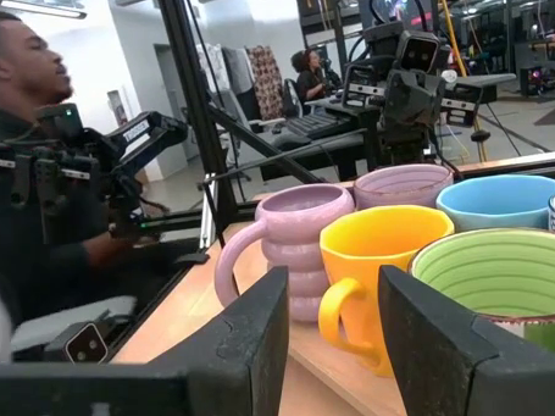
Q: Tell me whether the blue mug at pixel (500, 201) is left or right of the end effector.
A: right
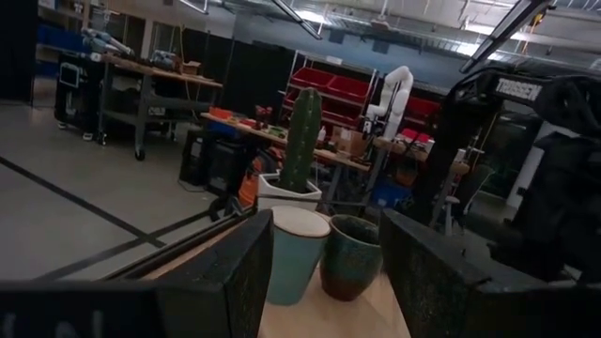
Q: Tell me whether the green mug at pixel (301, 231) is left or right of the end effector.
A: left
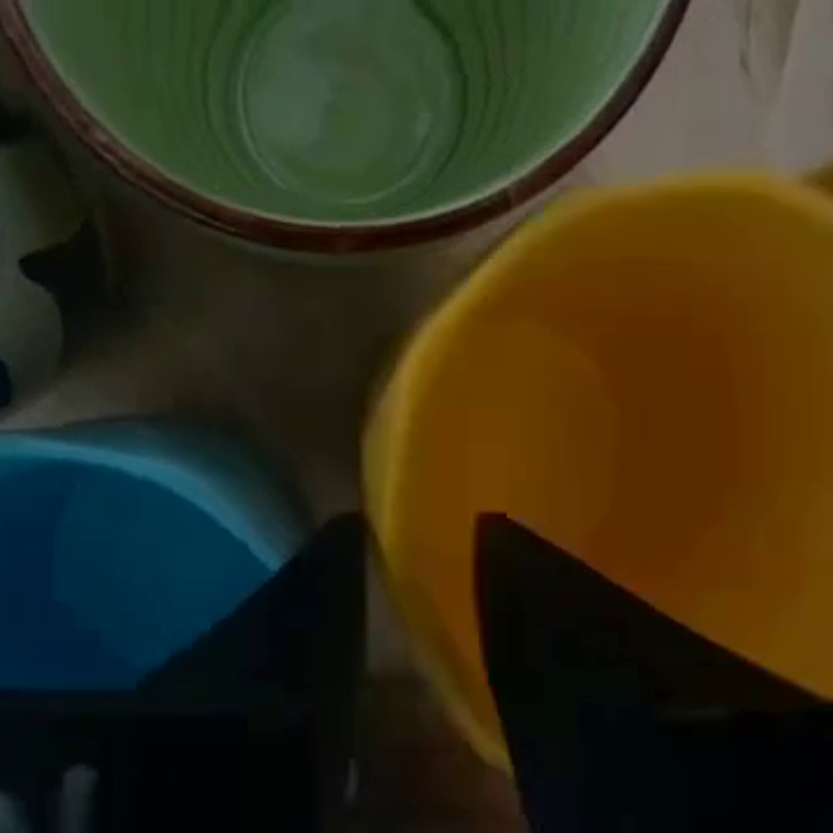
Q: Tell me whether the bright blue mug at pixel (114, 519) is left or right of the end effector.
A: left
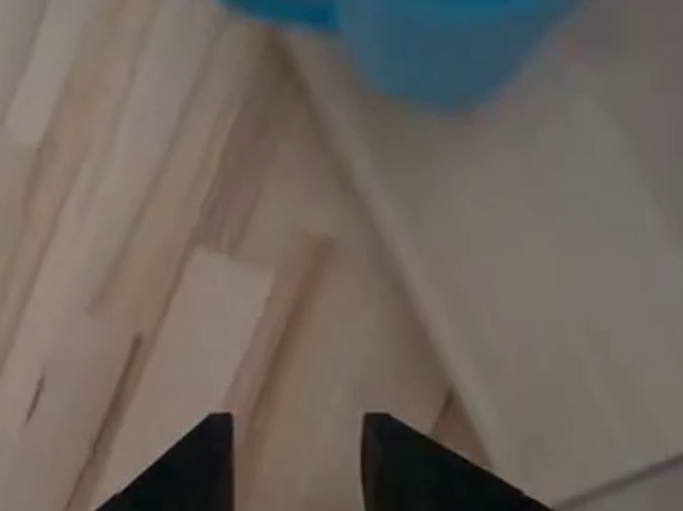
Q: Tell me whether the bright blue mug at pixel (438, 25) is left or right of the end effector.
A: right
